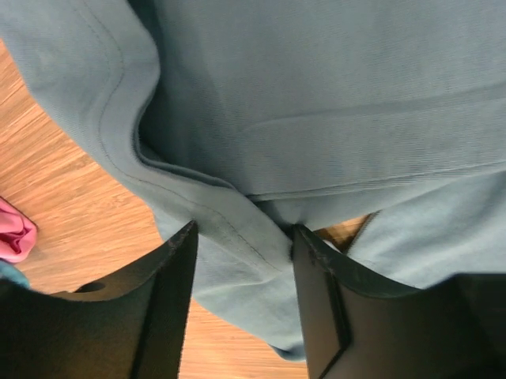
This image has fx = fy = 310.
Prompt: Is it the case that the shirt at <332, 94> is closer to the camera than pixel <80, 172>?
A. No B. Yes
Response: B

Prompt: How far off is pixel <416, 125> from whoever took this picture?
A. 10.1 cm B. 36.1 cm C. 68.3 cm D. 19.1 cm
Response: A

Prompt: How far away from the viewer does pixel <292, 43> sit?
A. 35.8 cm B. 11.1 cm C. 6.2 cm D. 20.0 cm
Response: B

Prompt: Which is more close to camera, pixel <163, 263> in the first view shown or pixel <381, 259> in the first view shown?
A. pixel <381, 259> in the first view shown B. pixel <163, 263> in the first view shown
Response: B

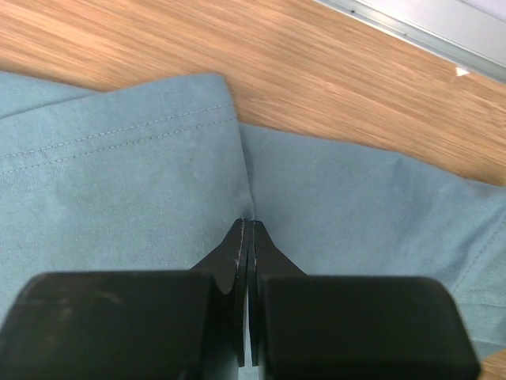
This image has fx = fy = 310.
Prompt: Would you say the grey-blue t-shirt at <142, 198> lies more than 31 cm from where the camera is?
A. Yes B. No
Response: B

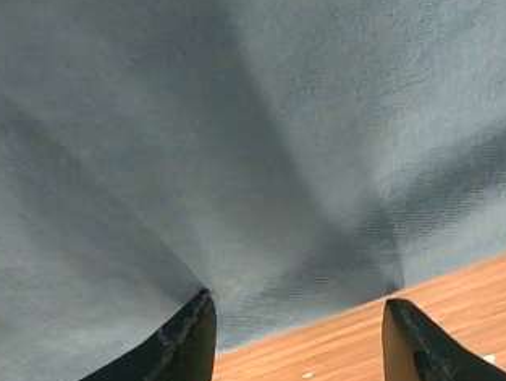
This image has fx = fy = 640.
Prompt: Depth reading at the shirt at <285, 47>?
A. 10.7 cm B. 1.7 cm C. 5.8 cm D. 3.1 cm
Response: A

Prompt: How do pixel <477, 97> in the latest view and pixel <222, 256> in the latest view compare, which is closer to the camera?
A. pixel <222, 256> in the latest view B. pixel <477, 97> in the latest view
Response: B

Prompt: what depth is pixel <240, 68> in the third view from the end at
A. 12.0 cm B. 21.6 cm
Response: A

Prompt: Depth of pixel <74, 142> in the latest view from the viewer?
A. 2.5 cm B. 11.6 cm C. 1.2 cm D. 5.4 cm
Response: B

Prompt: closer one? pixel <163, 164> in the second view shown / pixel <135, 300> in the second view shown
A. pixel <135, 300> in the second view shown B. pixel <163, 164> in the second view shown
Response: A

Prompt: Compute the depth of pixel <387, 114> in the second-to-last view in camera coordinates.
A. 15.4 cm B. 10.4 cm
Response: A

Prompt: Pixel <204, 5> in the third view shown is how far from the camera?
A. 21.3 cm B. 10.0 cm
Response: B

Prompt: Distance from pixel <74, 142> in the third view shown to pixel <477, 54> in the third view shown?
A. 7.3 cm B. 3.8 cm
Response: A

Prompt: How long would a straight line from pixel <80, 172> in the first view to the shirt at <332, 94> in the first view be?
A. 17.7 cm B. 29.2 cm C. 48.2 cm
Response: A

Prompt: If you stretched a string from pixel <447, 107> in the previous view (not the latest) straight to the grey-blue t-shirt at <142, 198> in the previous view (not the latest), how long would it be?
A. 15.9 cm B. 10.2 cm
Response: A

